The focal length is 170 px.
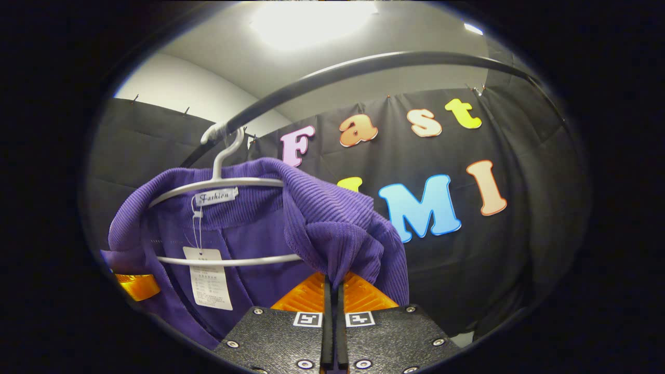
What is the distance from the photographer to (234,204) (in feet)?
0.486

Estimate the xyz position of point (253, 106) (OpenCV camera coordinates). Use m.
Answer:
(-0.078, -0.094, 0.131)

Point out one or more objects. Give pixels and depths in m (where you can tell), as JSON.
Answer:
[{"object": "paper tag", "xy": [211, 278], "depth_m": 0.121}, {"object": "black rail", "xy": [363, 67], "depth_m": 0.097}, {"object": "purple ribbed garment", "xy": [333, 228], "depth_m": 0.105}, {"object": "white hanger", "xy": [222, 182]}]

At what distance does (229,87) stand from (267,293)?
2722mm

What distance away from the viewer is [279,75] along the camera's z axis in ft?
5.300

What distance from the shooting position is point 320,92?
6.716 feet

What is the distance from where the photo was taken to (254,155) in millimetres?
1125

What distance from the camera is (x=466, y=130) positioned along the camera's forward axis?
0.594 m

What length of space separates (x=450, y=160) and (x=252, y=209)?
76.5 centimetres

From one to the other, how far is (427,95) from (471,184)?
685 millimetres

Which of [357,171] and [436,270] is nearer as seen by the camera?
[436,270]

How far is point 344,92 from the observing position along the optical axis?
81.73 inches

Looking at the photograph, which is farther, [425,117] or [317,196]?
[425,117]

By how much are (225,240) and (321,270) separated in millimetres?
109

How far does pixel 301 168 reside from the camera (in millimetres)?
913

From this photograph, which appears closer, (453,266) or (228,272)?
(228,272)

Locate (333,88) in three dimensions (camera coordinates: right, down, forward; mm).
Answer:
(3, -1672, 1975)

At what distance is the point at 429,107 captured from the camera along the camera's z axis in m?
0.725
